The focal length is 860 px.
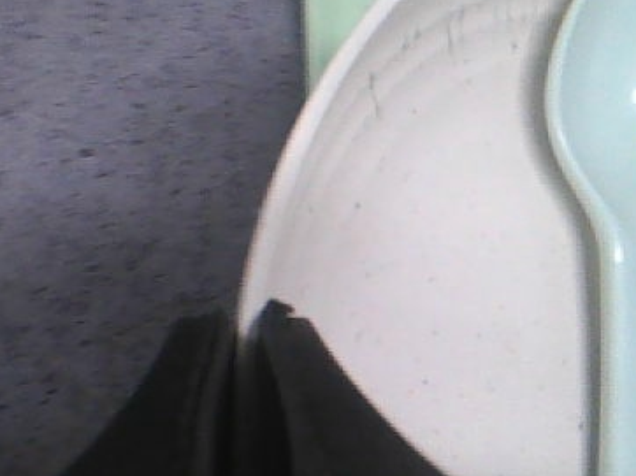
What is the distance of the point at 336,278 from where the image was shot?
6.40 inches

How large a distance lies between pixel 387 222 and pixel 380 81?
2.8 cm

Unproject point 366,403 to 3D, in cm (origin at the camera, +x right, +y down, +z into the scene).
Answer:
(0.5, 1.8, 9.8)

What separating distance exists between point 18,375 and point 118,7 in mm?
130

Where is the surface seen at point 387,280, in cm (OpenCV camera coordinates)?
(1.3, 0.8, 17.1)

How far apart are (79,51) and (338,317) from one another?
0.16m

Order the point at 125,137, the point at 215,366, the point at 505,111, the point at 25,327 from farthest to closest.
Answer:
the point at 125,137
the point at 25,327
the point at 505,111
the point at 215,366

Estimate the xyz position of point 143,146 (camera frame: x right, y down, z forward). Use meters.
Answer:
(-0.057, -0.030, 0.277)

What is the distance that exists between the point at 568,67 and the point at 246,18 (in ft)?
0.47

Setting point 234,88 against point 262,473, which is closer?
point 262,473

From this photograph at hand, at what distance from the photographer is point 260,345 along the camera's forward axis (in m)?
0.12

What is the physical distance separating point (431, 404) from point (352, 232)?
38 millimetres

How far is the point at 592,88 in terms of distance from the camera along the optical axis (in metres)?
0.20

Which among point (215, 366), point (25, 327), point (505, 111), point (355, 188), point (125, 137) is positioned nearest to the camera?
point (215, 366)

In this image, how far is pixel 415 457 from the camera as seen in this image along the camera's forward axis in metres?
0.09

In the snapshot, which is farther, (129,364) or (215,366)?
(129,364)

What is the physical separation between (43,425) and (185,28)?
0.14 metres

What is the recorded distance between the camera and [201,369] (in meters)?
0.10

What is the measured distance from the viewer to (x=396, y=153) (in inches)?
6.90

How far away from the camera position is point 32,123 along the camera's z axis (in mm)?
264

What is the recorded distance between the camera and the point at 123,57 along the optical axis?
0.28m

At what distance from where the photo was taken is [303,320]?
0.403 feet

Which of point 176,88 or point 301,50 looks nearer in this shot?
point 176,88
